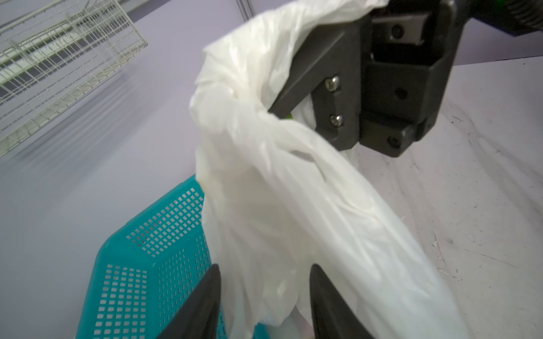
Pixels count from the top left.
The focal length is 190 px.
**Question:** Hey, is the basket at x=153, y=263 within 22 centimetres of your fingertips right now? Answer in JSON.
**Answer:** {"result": false}

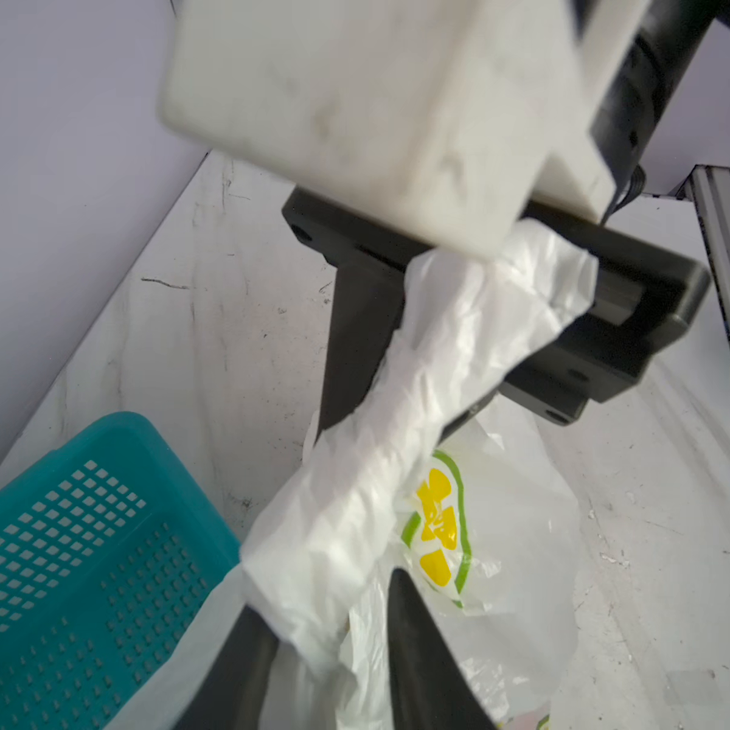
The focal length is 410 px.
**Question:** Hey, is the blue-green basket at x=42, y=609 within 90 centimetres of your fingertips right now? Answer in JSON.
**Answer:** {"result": true}

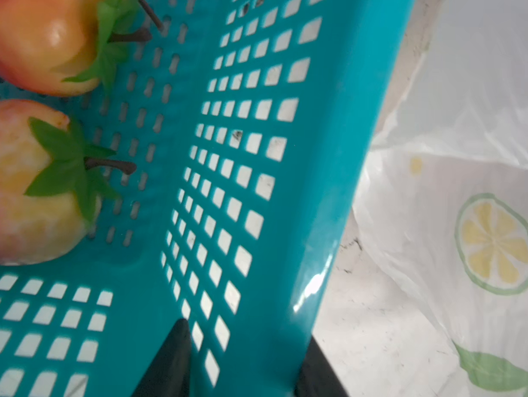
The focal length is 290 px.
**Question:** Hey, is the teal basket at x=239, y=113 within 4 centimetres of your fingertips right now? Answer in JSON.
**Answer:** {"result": false}

